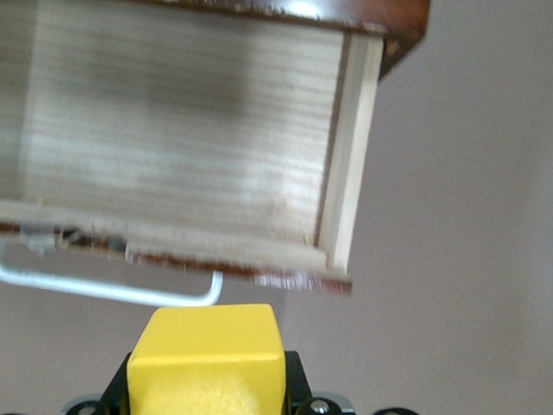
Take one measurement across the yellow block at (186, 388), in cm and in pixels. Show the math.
True size: about 4.7 cm
Edges: (128, 388), (284, 388)
Size in the image = 284 - 128 = 156 px
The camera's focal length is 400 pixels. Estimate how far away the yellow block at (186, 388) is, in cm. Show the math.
Depth = focal length * true size / size in the image = 400 * 4.7 / 156 = 12.1 cm
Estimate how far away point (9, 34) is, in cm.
29.6
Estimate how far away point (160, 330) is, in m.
0.142
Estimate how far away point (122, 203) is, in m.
0.302
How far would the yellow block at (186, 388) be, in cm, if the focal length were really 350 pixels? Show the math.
Depth = focal length * true size / size in the image = 350 * 4.7 / 156 = 10.5 cm
